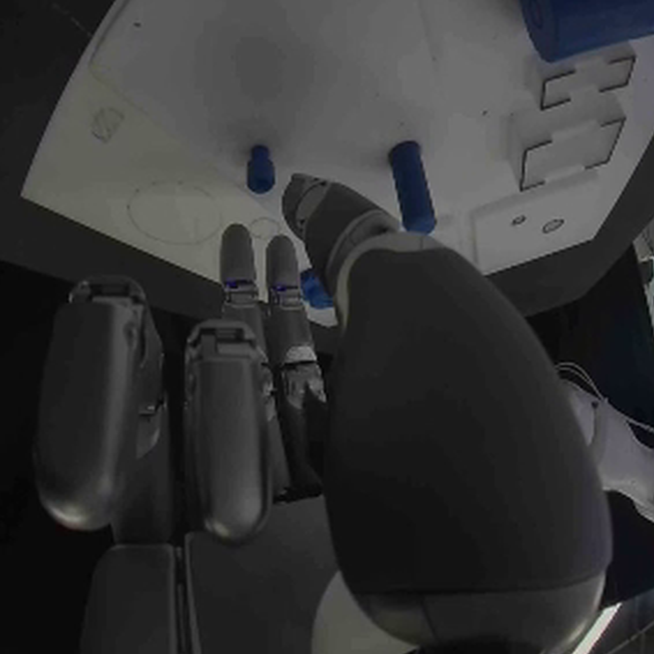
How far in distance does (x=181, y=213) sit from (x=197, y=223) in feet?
0.047

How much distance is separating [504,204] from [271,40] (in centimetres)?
20.2

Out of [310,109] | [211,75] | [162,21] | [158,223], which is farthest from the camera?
[158,223]

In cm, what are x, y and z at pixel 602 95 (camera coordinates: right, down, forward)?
(14.4, -9.7, 10.5)

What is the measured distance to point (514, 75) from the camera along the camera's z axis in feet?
0.377

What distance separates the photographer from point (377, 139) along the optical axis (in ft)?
0.449

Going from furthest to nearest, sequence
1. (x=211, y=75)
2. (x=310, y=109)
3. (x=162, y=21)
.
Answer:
(x=310, y=109) → (x=211, y=75) → (x=162, y=21)

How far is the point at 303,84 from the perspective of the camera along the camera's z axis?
0.350 feet

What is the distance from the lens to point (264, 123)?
0.120 meters

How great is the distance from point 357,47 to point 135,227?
17.1 centimetres

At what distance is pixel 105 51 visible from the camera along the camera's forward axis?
0.076 meters

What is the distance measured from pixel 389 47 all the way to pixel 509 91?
77 millimetres

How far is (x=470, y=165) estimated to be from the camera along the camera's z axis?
176 millimetres

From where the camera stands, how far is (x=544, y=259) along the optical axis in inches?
13.51

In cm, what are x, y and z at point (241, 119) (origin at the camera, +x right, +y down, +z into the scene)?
(-3.7, -6.9, 11.6)

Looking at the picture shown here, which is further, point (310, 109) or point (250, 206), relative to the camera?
point (250, 206)

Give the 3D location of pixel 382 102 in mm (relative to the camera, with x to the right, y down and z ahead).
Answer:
(23, -77, 118)

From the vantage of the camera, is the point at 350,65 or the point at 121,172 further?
the point at 121,172

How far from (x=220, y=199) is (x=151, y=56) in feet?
0.320

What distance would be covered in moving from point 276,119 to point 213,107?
0.027m

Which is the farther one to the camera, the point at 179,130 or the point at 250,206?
the point at 250,206

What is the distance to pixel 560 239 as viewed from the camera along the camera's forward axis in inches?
11.19

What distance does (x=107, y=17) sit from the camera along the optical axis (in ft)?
0.227
